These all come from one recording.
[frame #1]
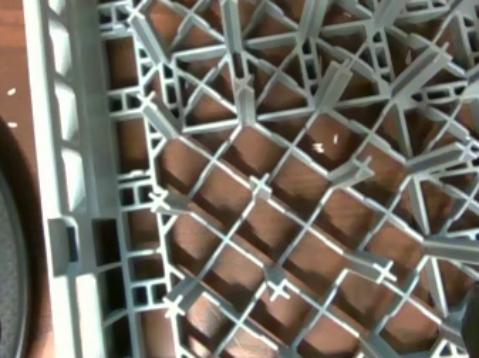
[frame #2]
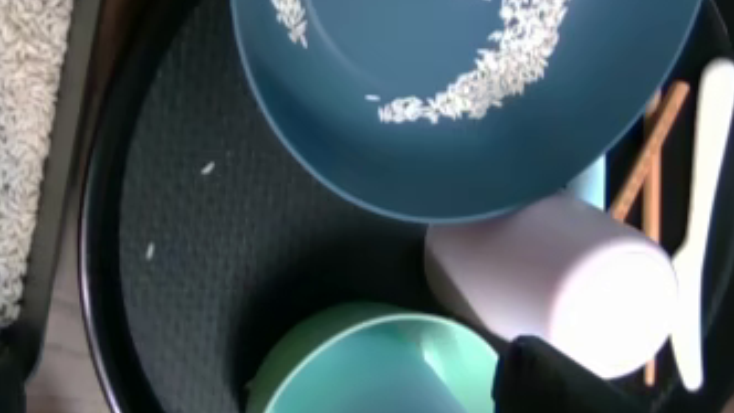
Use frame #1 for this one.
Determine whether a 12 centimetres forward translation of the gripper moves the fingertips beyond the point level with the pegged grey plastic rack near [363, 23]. nope
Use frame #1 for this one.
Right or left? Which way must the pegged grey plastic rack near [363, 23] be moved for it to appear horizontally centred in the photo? left
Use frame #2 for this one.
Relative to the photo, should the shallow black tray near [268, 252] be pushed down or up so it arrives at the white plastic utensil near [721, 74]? up
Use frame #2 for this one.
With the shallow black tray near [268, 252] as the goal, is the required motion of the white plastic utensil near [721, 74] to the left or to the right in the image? left
